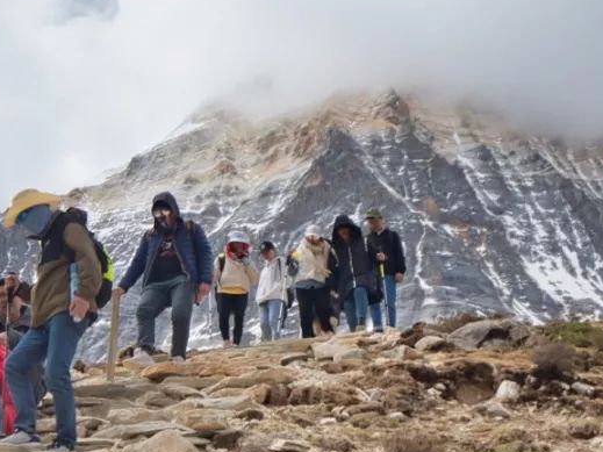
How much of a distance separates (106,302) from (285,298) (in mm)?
12762

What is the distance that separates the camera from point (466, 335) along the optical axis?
717 inches

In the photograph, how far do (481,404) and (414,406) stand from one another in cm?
70

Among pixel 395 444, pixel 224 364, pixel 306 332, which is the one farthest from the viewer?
pixel 306 332

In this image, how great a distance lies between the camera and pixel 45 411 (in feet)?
47.7

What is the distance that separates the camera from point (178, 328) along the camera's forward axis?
18153 millimetres

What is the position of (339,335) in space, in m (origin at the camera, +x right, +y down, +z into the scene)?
(0.59, 1.68, 20.98)

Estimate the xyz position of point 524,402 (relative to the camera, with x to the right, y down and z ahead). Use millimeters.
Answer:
(2250, 1782, 13736)

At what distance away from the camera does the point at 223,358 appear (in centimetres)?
1885

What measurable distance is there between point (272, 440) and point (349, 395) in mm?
2290

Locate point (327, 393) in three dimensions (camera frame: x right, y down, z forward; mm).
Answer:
(259, 1697, 13822)

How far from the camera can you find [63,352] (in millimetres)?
11526

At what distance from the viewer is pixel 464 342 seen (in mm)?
17952

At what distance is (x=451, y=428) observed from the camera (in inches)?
496

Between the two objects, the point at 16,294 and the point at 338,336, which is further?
the point at 338,336

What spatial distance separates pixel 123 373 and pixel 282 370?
2.57 meters

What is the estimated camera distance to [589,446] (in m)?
11.9

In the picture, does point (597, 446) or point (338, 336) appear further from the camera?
point (338, 336)

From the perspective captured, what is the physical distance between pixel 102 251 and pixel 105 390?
2.90 meters

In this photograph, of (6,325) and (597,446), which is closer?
(597,446)

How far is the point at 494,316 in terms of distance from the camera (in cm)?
1978

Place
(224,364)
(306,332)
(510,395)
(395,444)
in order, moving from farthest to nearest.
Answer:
(306,332) > (224,364) > (510,395) > (395,444)

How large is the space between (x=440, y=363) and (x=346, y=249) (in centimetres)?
710
